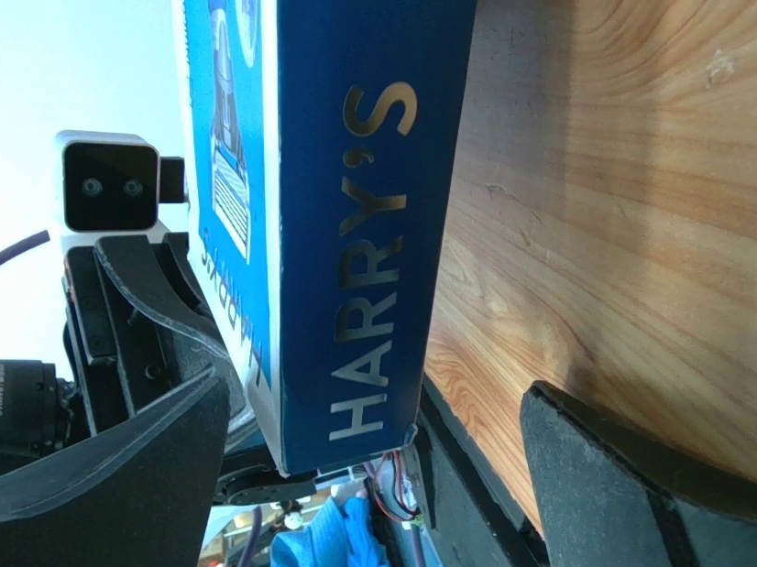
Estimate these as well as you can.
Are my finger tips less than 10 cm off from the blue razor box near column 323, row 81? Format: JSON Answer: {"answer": true}
